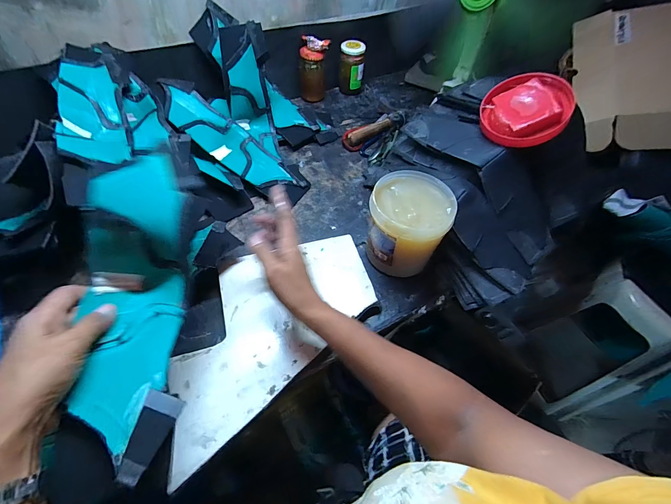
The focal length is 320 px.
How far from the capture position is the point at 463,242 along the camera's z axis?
19.61 inches

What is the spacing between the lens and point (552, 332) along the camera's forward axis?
1091mm

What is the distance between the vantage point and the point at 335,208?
613 millimetres

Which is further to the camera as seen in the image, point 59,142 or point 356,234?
point 356,234

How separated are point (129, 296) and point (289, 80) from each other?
70.4 centimetres

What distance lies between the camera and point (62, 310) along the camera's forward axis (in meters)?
0.276

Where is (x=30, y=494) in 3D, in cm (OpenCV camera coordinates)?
(-20.9, 16.7, 22.0)

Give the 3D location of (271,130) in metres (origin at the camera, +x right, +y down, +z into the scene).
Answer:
(-0.138, -0.262, 0.690)

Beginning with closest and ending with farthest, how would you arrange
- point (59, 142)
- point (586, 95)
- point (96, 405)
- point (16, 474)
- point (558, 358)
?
point (16, 474), point (96, 405), point (59, 142), point (586, 95), point (558, 358)

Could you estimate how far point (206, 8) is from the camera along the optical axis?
0.631 meters

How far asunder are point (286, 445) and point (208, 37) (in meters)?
1.119

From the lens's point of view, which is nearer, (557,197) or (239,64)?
(557,197)

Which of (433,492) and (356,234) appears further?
(356,234)

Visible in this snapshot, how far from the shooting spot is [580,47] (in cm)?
68.8

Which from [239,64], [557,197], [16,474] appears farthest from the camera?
[239,64]

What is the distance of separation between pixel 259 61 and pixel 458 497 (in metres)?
0.700

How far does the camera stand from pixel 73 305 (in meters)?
0.289

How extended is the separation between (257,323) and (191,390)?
0.112 metres

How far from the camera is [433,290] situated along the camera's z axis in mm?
525

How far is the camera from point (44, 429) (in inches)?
9.29

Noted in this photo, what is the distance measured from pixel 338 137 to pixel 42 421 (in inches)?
26.68

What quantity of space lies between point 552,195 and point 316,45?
58.5 centimetres

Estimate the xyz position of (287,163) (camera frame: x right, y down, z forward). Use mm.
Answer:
(-100, -186, 670)
